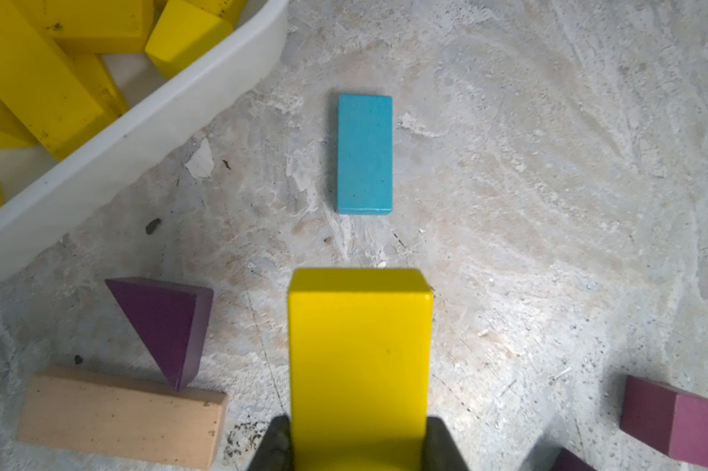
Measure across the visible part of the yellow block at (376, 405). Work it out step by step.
Actual size ~ 2.8 cm
Edge pixels: (291, 405), (426, 405)
Size in the image = 426 - 291 = 135 px
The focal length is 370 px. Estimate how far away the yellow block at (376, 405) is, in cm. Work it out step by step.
Distance from the camera = focal length * actual size / size in the image = 370 * 2.8 / 135 = 7.7 cm
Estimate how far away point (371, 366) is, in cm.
7.5
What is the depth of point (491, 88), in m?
0.222
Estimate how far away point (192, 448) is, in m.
0.176
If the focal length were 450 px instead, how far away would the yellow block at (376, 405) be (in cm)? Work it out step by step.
Distance from the camera = focal length * actual size / size in the image = 450 * 2.8 / 135 = 9.3 cm
